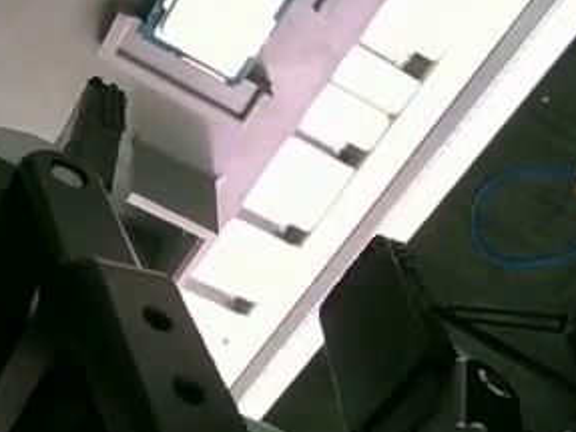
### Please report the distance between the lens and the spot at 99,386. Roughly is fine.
About 83 millimetres

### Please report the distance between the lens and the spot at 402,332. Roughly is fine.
About 140 millimetres

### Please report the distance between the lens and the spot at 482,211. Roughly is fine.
About 1359 millimetres

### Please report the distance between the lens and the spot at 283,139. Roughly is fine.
About 292 millimetres

